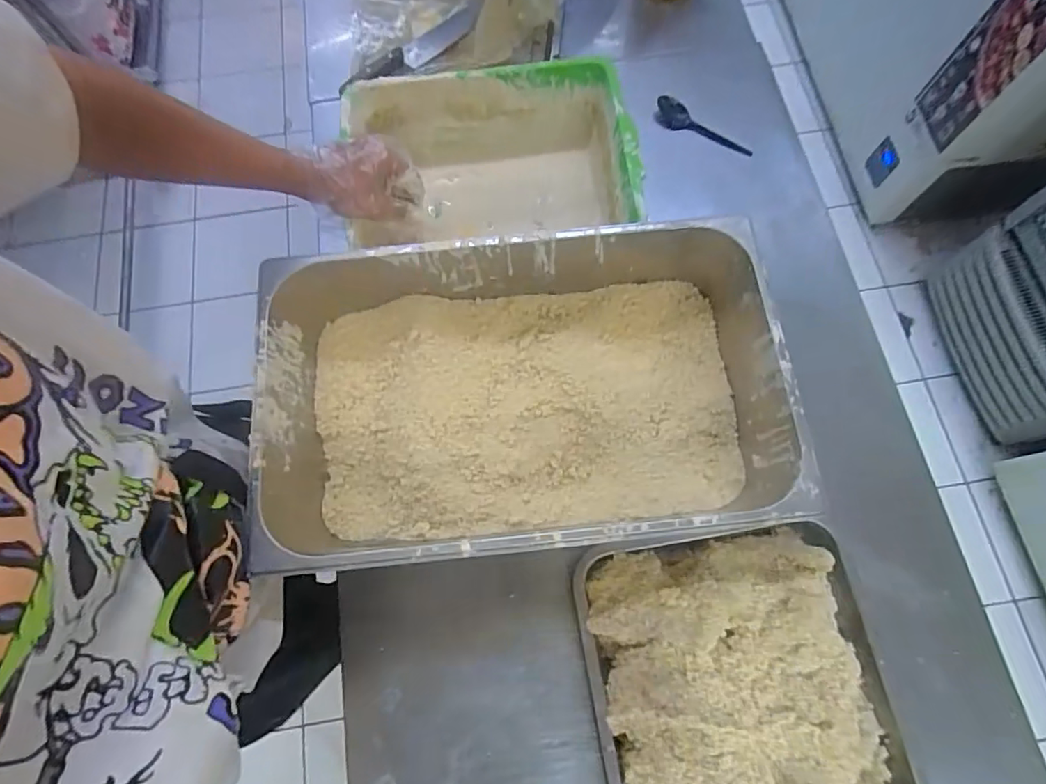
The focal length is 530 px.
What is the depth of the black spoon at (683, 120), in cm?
79.2
